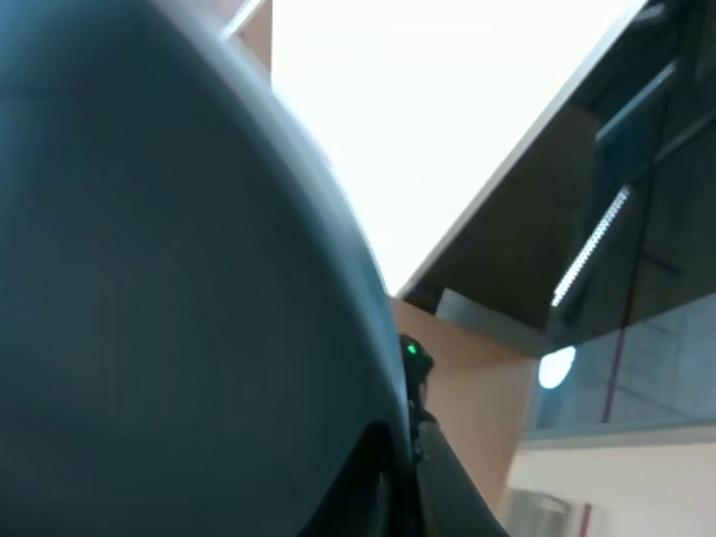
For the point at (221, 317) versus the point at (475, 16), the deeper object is the point at (475, 16).
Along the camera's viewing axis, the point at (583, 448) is 2.14 metres out.
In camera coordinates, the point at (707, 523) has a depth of 1.56 metres.
